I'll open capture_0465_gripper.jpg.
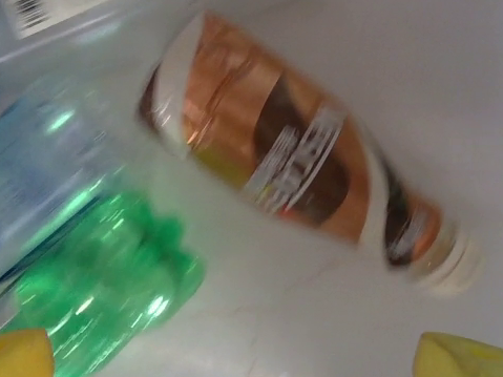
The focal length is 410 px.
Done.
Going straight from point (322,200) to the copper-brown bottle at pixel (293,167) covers 0.8 inches.
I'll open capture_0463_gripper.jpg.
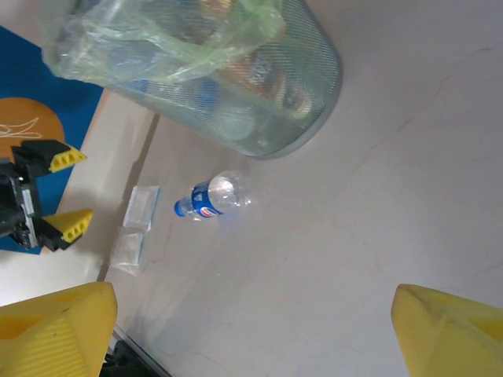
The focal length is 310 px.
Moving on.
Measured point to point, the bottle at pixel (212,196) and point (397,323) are 14.3 inches apart.
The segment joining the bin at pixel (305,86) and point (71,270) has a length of 25.9 inches.
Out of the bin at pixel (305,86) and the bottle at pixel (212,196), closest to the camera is the bin.
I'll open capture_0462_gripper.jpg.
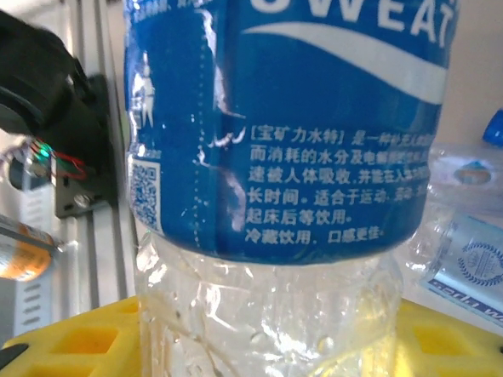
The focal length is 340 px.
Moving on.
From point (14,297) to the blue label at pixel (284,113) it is 15.8 inches.
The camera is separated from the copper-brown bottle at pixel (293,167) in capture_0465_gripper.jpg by 6.3 inches.
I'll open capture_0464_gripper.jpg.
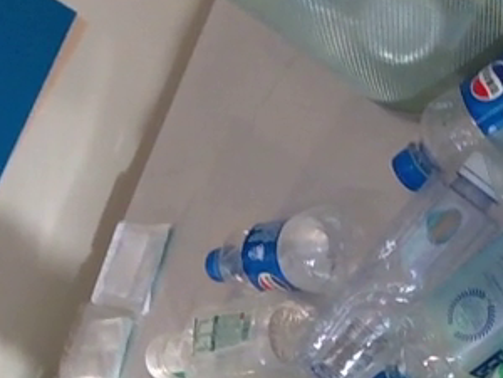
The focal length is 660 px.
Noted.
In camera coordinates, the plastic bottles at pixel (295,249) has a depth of 18.5 inches.
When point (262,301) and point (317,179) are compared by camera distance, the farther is point (317,179).
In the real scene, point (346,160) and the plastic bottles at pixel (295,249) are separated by 4.5 inches, point to point.
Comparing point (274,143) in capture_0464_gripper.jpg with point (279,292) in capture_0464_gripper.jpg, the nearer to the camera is point (279,292) in capture_0464_gripper.jpg.
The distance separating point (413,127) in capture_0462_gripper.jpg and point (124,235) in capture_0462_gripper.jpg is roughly 13.0 inches.
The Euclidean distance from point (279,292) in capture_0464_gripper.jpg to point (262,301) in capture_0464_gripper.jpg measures 0.6 inches.
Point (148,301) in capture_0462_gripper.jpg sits 2.8 inches from the camera.
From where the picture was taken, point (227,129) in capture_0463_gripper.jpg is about 15.3 inches away.
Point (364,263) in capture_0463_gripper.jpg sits 12.8 inches from the camera.
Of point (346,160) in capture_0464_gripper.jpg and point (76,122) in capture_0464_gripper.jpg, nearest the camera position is point (346,160) in capture_0464_gripper.jpg.
